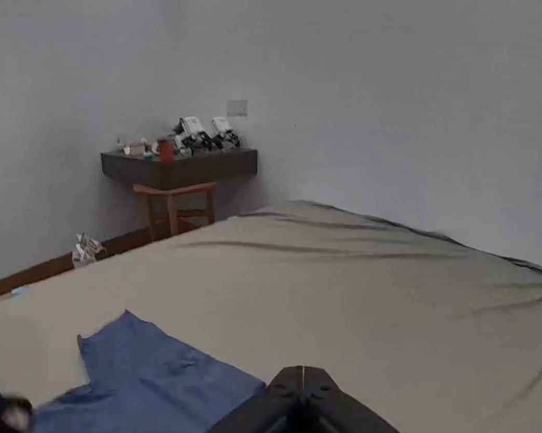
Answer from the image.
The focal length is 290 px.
### If I'm looking through this camera, how far away is the surface at (310, 50), in mm? Tell me briefly.
1289 millimeters, roughly.

### Checking: how far is the surface at (387, 222) from my camera right now, in mm? Tell me briefly.
1219 millimeters from the camera.

### If I'm looking through this camera, how far away is the surface at (425, 429), in mm? Tell me briefly.
317 millimeters, roughly.

